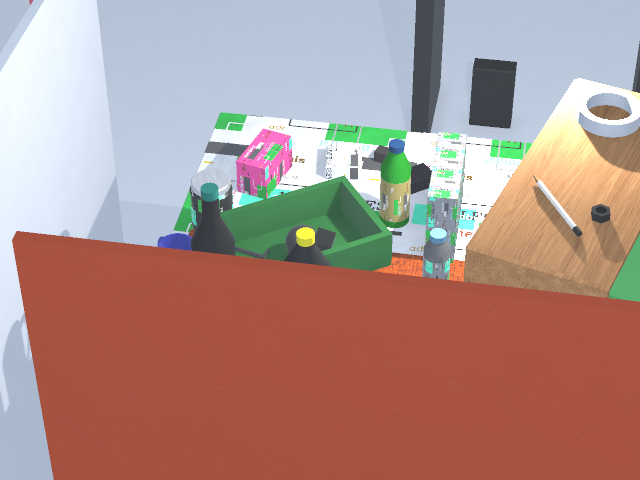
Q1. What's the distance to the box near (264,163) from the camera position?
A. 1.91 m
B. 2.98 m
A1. B.

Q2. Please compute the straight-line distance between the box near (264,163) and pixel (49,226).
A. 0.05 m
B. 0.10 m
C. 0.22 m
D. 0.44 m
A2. D.

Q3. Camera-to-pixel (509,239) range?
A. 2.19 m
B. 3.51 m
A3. A.

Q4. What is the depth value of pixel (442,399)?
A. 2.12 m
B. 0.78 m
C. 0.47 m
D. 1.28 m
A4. A.

